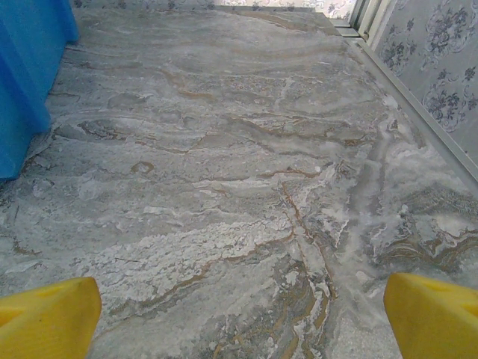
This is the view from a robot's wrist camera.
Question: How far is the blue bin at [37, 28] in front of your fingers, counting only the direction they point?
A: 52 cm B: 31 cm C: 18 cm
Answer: C

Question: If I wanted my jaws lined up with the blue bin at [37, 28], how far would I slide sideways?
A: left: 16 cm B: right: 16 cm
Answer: A

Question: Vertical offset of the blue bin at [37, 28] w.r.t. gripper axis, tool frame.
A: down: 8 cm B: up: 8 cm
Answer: B

